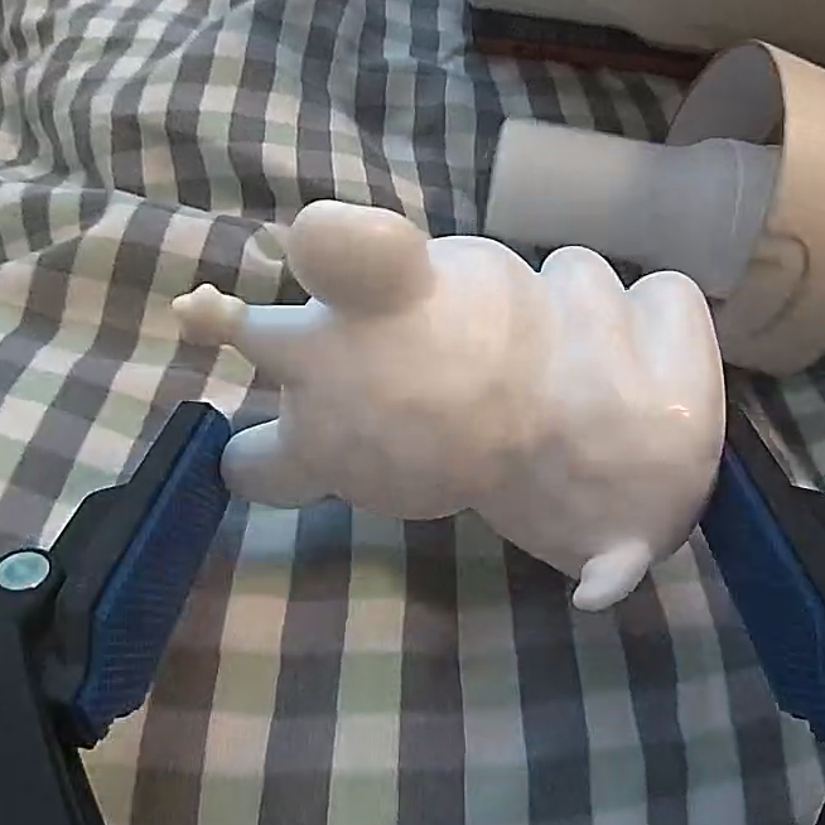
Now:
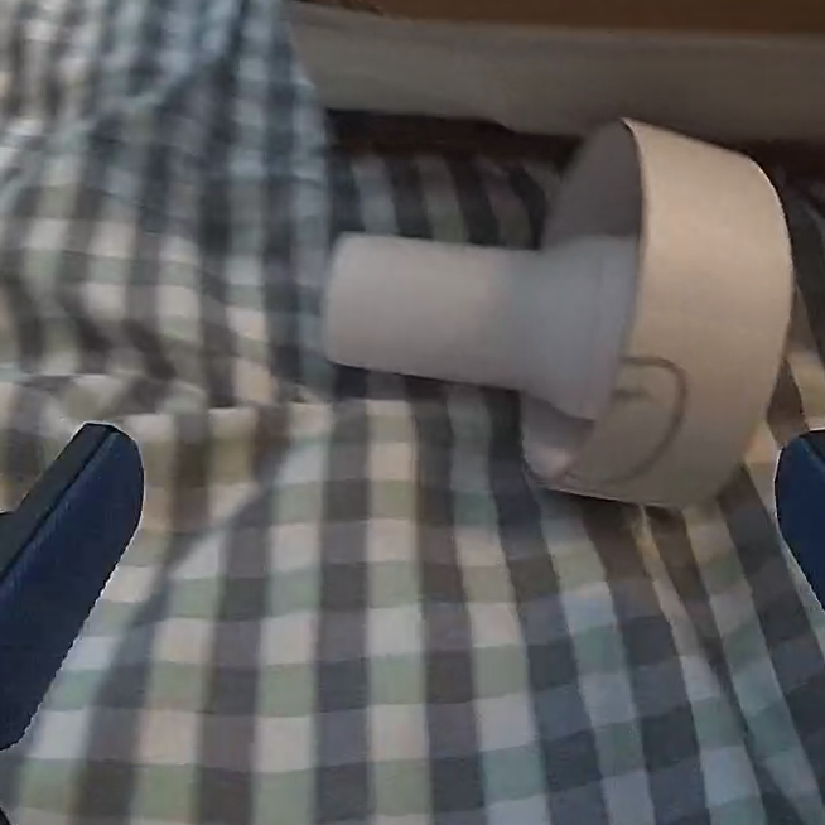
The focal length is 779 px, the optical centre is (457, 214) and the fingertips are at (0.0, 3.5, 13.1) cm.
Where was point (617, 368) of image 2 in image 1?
[756, 244]
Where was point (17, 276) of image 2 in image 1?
[186, 134]
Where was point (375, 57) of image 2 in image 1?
out of view
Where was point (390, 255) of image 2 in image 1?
[547, 141]
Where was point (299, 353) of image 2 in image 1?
[452, 222]
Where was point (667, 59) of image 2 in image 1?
out of view
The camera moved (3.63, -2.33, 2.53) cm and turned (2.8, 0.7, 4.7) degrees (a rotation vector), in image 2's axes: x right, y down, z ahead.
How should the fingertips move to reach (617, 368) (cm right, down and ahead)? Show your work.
Same point in image 1: (756, 244)
Lens distortion: too large to triangulate
Estimated depth: about 12.9 cm
Right of the camera = (x - centre x) * depth / focal length = (617 - 457) * 12.9 / 779 = 2.6 cm
Down from the camera = (y - centre y) * depth / focal length = (368 - 214) * 12.9 / 779 = 2.6 cm
Offset = (right, down, depth) - fingertips = (2.6, 2.6, 12.9) - (0.0, 3.5, 13.1) = (2.6, -0.9, -0.2) cm
Between the fingers? maybe
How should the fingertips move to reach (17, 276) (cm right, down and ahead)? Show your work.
Same point in image 1: (186, 134)
Lens distortion: too large to triangulate
Estimated depth: about 18.0 cm
Right of the camera: about -11.5 cm
Down from the camera: about 1.6 cm
Offset = (right, down, depth) - fingertips = (-11.5, 1.6, 18.0) - (0.0, 3.5, 13.1) = (-11.5, -1.9, 4.9) cm
Between the fingers? no
